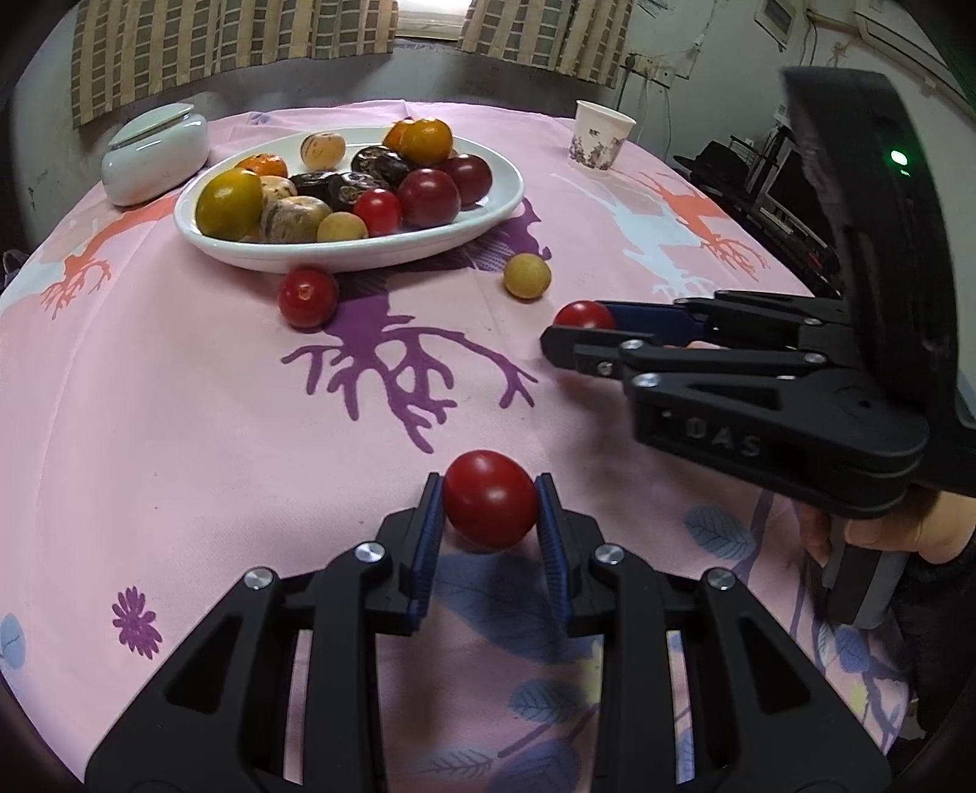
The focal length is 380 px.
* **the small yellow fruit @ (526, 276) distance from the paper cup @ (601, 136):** 29cm
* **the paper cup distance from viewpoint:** 34cm
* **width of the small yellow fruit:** 3cm
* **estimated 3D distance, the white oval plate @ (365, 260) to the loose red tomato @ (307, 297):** 3cm
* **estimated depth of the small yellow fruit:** 19cm
